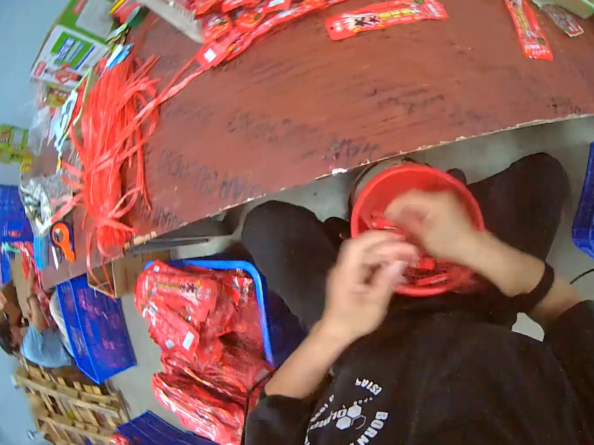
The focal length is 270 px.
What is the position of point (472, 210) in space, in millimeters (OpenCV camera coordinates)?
(305, -22, 394)

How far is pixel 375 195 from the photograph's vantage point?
445 millimetres

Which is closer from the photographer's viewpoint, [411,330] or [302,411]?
[302,411]

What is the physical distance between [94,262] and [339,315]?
0.908m

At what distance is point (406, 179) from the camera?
44.6 cm

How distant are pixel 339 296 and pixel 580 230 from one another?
89.6cm

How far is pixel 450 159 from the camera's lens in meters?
0.660

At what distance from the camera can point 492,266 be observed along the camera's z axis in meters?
0.246

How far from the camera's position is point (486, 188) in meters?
0.547

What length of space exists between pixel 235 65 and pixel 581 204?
42.00 inches

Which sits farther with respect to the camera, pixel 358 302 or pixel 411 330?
pixel 411 330

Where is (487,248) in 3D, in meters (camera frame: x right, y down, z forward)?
(0.217, 0.030, 0.248)

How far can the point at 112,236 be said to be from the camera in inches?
21.65

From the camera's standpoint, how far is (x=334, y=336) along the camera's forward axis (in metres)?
0.262

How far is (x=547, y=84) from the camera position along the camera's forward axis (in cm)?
26.2

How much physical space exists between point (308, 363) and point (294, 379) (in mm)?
29

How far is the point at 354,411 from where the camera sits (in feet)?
0.627

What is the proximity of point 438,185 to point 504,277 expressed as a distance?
9.14 inches

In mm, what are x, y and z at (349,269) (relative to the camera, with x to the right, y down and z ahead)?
(48, 43, 242)

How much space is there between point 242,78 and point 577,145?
103.4 centimetres
